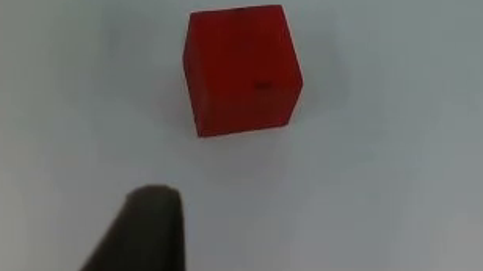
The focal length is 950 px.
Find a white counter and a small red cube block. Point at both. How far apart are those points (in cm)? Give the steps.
White counter: at (480, 63), depth ≈ 56.0 cm
Small red cube block: at (243, 69), depth ≈ 47.7 cm
Gap across the image ≈ 14.0 cm
Depth gap = 56.0 - 47.7 = 8.3 cm
Distance = sqrt(gap across the image^2 + depth gap^2) = sqrt(14.0^2 + 8.3^2) = 16.3 cm
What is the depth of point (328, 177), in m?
0.50
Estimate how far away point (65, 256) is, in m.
0.46
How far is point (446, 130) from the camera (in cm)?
53.0
